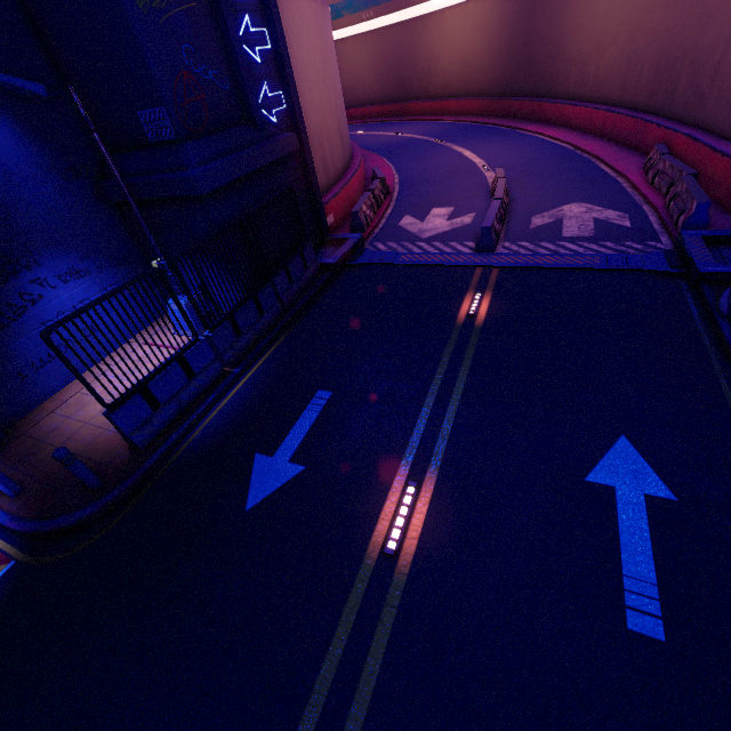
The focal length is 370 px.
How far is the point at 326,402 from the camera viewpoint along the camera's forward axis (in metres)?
7.85

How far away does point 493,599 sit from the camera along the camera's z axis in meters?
4.62

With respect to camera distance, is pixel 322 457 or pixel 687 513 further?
pixel 322 457

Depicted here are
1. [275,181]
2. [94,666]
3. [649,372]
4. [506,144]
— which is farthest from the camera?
[506,144]

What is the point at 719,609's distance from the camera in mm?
4184

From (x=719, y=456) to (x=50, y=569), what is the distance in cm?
1065

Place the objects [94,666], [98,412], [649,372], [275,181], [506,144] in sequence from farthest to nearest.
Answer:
[506,144], [275,181], [98,412], [649,372], [94,666]

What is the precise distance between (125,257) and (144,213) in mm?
1544

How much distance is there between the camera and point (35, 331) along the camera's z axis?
29.3 ft

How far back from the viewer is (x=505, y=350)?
8188mm

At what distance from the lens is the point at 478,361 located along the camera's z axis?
8.05 m

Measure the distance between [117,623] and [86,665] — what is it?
496mm

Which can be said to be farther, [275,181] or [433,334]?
[275,181]

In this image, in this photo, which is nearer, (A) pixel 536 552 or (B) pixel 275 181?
(A) pixel 536 552

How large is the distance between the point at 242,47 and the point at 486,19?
2945 centimetres

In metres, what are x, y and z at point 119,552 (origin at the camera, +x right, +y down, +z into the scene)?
(-4.02, 3.05, 5.96)

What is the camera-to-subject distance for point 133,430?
23.7ft

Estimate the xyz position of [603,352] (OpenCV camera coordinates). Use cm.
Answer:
(497, -27, 763)

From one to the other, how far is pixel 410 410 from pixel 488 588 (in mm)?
3309

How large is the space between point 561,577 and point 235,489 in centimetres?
519

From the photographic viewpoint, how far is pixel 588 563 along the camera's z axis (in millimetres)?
4746

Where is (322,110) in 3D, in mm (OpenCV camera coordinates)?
(-1774, -10575, 15141)

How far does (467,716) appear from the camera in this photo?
3.86m
